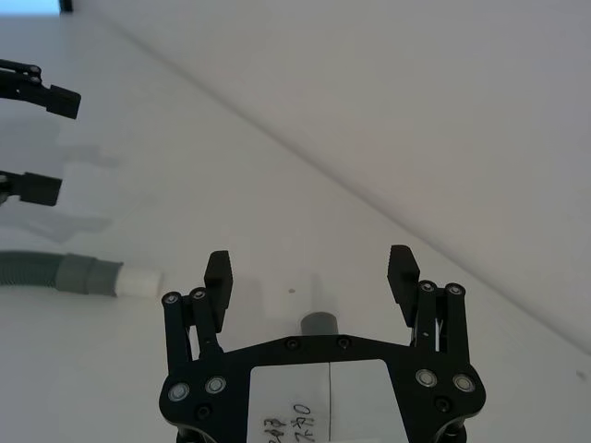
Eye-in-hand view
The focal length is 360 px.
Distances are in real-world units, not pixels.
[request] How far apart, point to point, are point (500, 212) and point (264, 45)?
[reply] about 12.7 inches
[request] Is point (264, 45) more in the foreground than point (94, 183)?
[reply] no
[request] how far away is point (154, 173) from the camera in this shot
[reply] about 15.9 inches
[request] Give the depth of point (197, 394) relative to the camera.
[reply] about 4.0 inches
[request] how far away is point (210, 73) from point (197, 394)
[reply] about 20.1 inches
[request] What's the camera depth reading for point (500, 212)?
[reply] about 14.0 inches
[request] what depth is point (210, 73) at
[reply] about 20.7 inches
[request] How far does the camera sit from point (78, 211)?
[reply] about 13.5 inches
